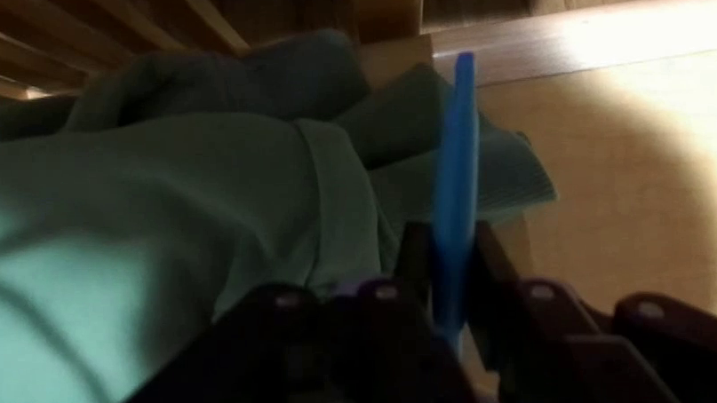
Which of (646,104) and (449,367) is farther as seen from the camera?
(646,104)

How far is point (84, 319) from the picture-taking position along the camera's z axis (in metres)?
0.213

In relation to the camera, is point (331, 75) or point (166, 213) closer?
point (166, 213)

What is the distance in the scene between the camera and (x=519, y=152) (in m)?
0.223

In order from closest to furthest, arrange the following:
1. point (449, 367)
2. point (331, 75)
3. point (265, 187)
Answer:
1. point (449, 367)
2. point (265, 187)
3. point (331, 75)

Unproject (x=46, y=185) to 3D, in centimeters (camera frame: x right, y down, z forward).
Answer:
(-10.2, -0.5, 20.9)

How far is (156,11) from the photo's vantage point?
33.4 cm

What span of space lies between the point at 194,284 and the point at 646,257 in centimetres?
18.2

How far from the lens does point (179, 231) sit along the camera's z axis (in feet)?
0.677

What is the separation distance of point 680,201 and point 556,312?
0.183 metres

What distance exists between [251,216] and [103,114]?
0.266ft

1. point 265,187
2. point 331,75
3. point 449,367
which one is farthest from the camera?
point 331,75

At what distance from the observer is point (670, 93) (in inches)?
10.50

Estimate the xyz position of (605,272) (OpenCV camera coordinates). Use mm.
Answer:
(101, 29, 275)

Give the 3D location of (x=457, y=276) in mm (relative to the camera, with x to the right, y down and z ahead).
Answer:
(22, 17, 150)

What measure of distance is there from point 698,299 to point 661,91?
0.283ft

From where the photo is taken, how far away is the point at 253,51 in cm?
26.3

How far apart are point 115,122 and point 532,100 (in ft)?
0.540

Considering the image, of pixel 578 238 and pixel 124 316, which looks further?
pixel 578 238

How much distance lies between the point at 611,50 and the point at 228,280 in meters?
0.176

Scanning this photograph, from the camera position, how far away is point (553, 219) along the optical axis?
0.273 metres

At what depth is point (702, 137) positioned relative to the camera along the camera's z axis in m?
0.268

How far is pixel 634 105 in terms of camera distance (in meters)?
0.267
